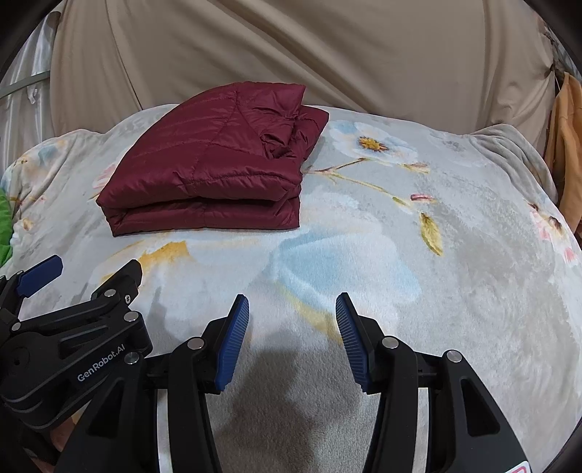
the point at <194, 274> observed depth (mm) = 173
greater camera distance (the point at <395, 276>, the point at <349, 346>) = point at <395, 276>
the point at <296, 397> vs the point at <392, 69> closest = point at <296, 397>
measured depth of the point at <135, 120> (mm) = 419
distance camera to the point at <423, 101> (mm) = 410
